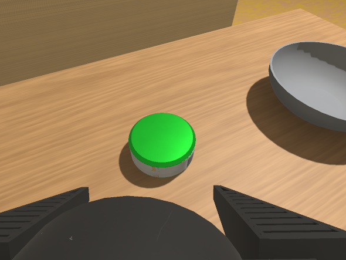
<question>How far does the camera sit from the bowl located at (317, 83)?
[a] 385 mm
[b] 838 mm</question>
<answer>a</answer>
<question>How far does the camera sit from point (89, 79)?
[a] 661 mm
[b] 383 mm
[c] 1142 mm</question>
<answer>b</answer>
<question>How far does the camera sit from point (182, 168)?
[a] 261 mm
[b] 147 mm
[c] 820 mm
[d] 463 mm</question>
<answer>a</answer>
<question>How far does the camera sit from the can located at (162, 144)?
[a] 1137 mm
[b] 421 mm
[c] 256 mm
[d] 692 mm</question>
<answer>c</answer>
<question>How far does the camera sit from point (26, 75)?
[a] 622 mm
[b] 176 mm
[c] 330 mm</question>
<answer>a</answer>
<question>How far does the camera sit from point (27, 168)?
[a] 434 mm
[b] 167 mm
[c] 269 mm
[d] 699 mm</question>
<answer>c</answer>
